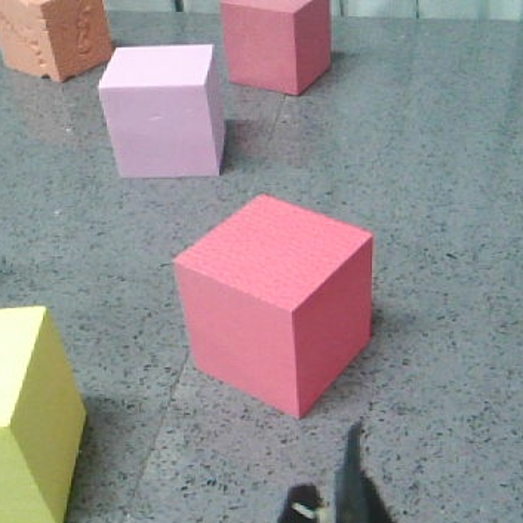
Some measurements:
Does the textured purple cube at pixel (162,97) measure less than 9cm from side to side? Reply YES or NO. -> YES.
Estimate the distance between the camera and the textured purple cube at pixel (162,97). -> 42.8cm.
